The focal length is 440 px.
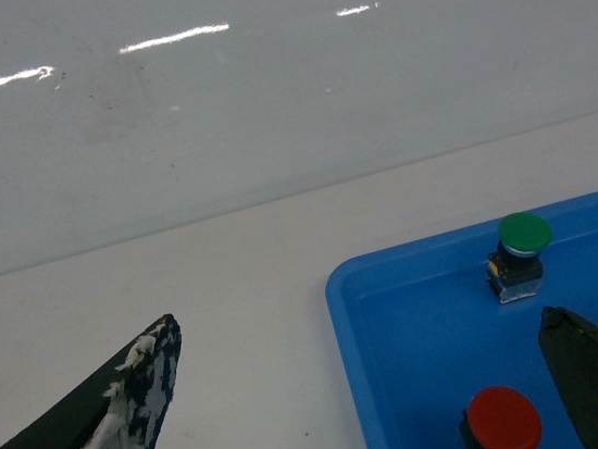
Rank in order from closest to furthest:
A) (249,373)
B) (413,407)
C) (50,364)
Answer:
1. (413,407)
2. (249,373)
3. (50,364)

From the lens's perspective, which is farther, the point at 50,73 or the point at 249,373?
the point at 50,73

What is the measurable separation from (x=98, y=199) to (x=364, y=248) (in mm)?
309

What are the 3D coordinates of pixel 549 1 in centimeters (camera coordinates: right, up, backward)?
(28.3, 25.3, -48.3)

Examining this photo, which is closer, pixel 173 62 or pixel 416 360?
pixel 416 360

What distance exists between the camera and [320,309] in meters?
0.403

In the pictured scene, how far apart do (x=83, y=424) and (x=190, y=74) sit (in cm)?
44.8

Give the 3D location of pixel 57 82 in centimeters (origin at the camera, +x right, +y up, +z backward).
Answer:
(-24.0, 14.2, -45.5)

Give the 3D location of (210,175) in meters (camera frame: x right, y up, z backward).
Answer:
(-0.102, 0.057, -0.524)

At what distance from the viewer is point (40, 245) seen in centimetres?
53.5

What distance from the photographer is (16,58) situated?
1.448 feet

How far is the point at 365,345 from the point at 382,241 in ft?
0.397

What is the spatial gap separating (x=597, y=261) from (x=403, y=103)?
0.264 m

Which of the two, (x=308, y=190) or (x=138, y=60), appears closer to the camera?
(x=138, y=60)

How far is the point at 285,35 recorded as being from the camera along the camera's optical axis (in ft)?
1.516

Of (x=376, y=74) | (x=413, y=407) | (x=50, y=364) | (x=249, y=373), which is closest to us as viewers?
(x=413, y=407)

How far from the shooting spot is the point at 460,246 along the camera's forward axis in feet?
1.268

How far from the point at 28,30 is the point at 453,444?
20.03 inches

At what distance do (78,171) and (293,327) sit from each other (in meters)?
0.299

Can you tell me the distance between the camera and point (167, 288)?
461 mm

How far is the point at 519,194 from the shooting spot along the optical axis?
1.502 feet

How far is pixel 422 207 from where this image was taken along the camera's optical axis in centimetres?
47.2

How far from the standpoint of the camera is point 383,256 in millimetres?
390
